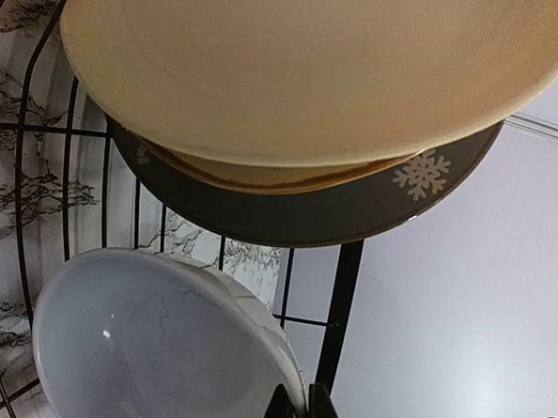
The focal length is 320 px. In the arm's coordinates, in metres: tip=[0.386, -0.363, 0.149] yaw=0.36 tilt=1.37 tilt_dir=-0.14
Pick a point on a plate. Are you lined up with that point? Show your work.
Plate: at (270, 84)
Going straight down, the gripper lands at: (68, 317)
Error right in the image ≈ 0.058 m
Error up in the image ≈ 0.070 m
Image right, in the arm's axes = (cos(yaw), sin(yaw)) = (cos(0.36), sin(0.36)) = (0.936, 0.352)
Image up, in the arm's axes = (-sin(yaw), cos(yaw)) = (-0.352, 0.936)
Move = error right × image right + error up × image up = 0.058 × (0.936, 0.352) + 0.070 × (-0.352, 0.936) = (0.030, 0.086) m
Target = tip + move = (0.386, -0.363) + (0.030, 0.086) = (0.416, -0.277) m
Length of the move = √(0.030² + 0.086²) = 0.091 m
Lined up (within 0.02 m)? 0.091 ≥ 0.02, so no
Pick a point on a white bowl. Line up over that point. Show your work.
White bowl: at (159, 356)
Going straight down, the gripper lands at: (68, 317)
Error right in the image ≈ 0.004 m
Error up in the image ≈ -0.034 m
Image right, in the arm's axes = (cos(yaw), sin(yaw)) = (cos(0.36), sin(0.36)) = (0.936, 0.352)
Image up, in the arm's axes = (-sin(yaw), cos(yaw)) = (-0.352, 0.936)
Move = error right × image right + error up × image up = 0.004 × (0.936, 0.352) + (-0.034) × (-0.352, 0.936) = (0.016, -0.030) m
Target = tip + move = (0.386, -0.363) + (0.016, -0.030) = (0.402, -0.393) m
Length of the move = √(0.016² + (-0.030)²) = 0.034 m
Lined up before moving (within 0.02 m)? 0.034 ≥ 0.02, so no
